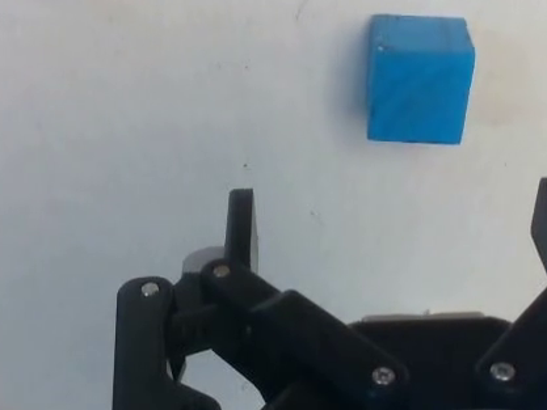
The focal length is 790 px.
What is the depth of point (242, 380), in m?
0.60
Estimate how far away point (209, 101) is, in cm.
46.0
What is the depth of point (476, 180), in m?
0.48
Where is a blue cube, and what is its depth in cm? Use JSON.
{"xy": [420, 79], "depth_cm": 38.9}
